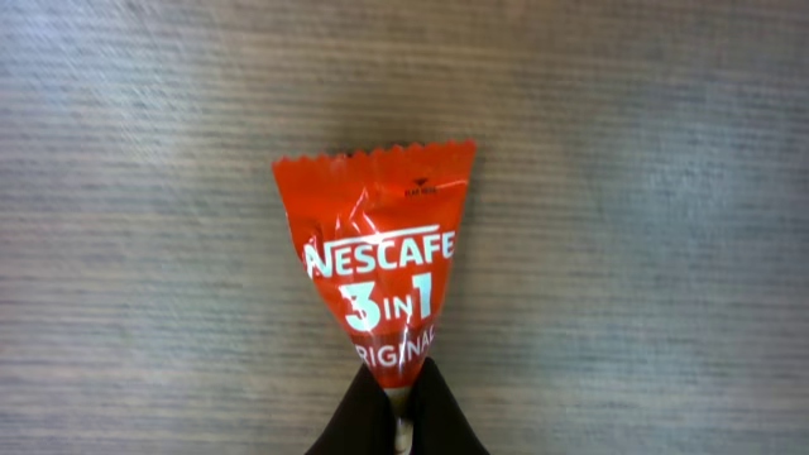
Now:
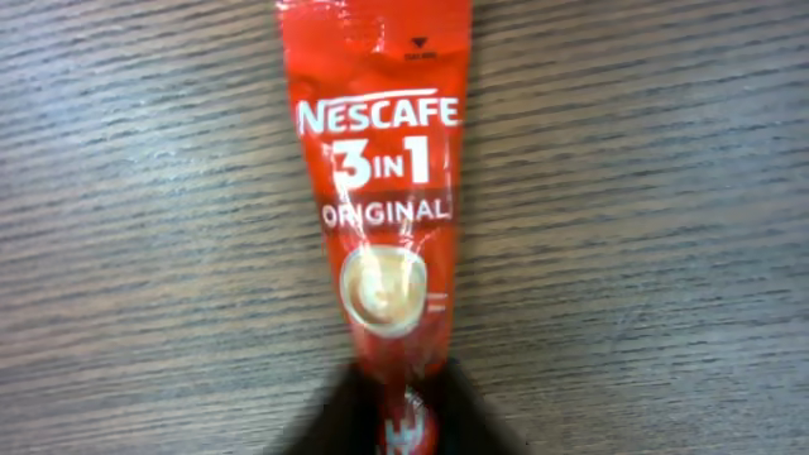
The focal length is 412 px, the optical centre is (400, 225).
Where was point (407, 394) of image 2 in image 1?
moved
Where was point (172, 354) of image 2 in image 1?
[132, 429]
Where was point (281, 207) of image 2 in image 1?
[270, 326]
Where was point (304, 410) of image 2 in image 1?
out of view
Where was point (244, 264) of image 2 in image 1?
[223, 366]
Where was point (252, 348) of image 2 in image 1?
[214, 435]
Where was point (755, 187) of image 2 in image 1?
[672, 384]
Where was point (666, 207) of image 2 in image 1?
[602, 387]
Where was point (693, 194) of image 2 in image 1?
[625, 380]
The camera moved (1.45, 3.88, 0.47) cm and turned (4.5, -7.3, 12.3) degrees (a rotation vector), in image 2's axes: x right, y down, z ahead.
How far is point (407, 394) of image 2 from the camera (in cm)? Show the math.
Same point in image 1: it moved, so can't triangulate
Estimated depth ≈ 8.0 cm
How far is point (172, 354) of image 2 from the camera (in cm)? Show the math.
Same point in image 1: (132, 429)
Lens distortion: small
Corrected for the turn = (132, 429) rotated by (-4.5, 7.3, -12.3) degrees = (241, 503)
Disparity in y = 503 - 354 = 149 px
Pixels from centre = 503 - 225 = 278 px
Depth = (focal length * move down - pixels from centre * move ahead) / disparity = (412 * 3.88 - 278 * 0.47) / 149 = (1598.56 - 130.66) / 149 = 1467.9 / 149 = 9.9 cm
